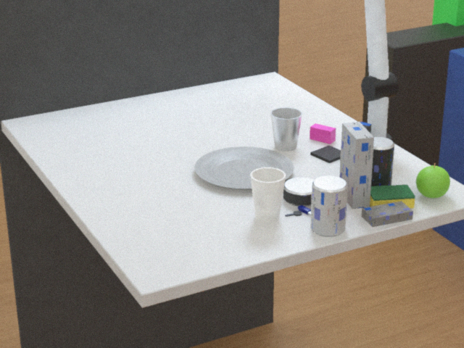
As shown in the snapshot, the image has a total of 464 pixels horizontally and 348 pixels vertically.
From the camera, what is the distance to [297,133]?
244.6 centimetres

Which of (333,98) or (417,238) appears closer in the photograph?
(417,238)

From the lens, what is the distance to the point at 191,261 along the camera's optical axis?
6.469 feet

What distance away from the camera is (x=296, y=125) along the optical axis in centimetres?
242.8

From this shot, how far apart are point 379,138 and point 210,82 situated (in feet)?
2.65

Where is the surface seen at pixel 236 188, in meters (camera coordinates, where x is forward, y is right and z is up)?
(2.235, 0.011, -0.032)

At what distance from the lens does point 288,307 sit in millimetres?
3475

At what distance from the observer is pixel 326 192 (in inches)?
79.32

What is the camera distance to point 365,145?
2.12 meters

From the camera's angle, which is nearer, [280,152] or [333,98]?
[280,152]

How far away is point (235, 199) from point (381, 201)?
326 millimetres

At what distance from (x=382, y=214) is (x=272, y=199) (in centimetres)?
23.8

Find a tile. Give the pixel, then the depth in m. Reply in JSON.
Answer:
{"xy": [327, 154], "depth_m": 2.424}

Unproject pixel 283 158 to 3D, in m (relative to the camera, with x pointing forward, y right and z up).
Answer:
(2.385, 0.126, 0.038)

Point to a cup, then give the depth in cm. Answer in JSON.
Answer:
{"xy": [286, 127], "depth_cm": 242.2}

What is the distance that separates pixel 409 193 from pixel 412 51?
6.234ft

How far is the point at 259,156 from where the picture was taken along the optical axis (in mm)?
2408

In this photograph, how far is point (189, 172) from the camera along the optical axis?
92.50 inches

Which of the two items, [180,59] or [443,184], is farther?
[180,59]
